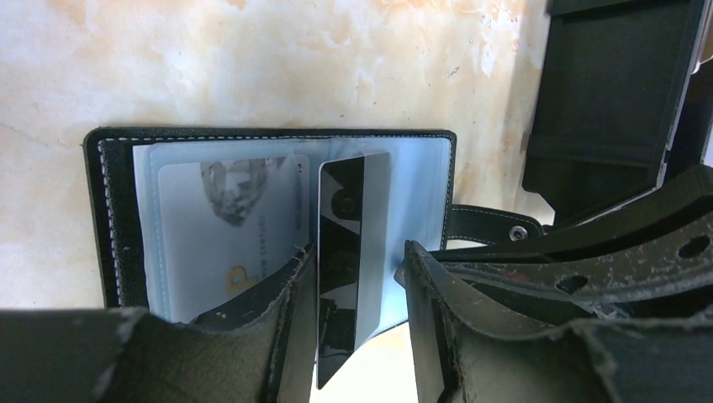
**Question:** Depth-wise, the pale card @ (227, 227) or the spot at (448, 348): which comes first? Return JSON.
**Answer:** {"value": "spot at (448, 348)"}

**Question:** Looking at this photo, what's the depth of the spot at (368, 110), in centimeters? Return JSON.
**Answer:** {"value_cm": 16}

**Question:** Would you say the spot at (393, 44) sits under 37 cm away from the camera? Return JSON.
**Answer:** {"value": true}

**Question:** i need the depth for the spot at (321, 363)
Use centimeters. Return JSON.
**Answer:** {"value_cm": 14}

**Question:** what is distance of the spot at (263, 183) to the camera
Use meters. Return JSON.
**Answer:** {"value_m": 0.13}

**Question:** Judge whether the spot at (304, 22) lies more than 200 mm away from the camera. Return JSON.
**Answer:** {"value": false}

